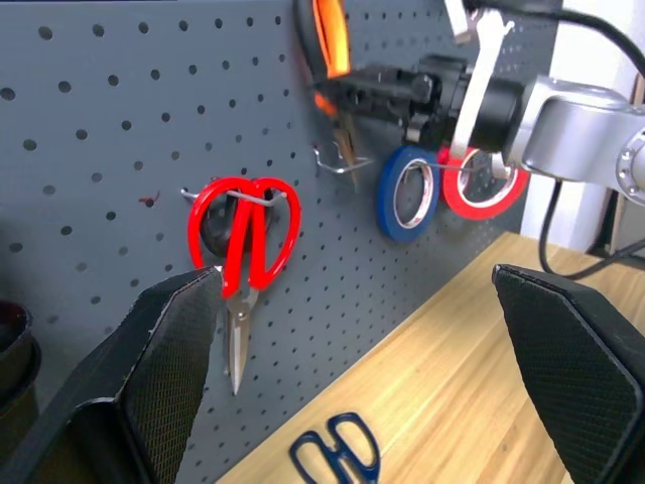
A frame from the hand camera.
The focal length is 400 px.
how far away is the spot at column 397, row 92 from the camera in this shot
Roughly 258 millimeters.
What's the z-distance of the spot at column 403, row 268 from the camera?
Roughly 489 millimeters.
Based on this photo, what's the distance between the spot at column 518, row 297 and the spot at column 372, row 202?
Roughly 308 millimeters.
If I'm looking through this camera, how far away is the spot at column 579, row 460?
Roughly 69 millimeters.
